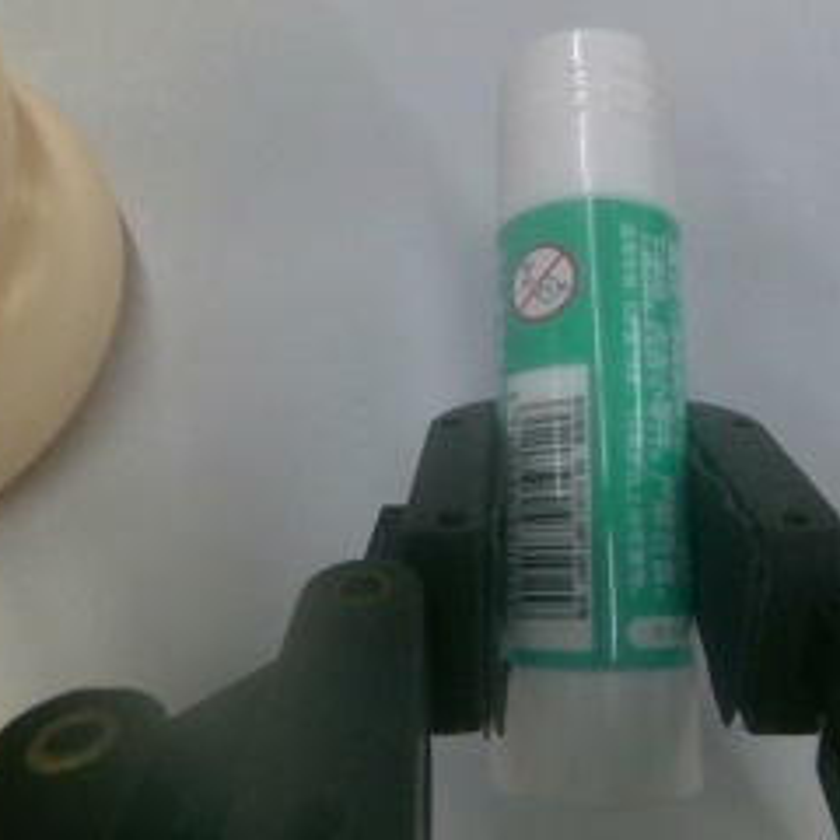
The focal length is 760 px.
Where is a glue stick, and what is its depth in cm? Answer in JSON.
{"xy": [596, 743], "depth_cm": 7.8}
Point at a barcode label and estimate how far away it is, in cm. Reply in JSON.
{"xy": [551, 589], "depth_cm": 8.3}
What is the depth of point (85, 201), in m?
0.134
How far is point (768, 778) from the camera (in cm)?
11.7
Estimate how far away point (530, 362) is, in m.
0.090
